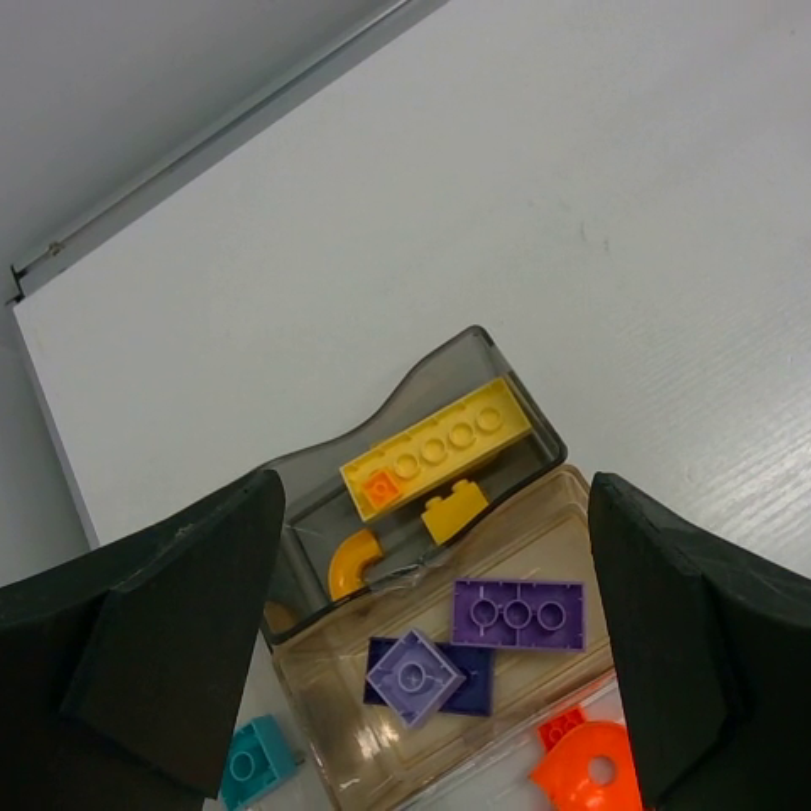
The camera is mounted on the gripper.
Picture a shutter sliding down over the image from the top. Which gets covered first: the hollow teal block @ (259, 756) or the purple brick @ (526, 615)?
the purple brick
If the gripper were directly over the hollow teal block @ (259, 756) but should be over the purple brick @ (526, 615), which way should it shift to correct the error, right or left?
right
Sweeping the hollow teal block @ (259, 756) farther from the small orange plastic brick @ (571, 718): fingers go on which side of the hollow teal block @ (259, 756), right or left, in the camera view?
right
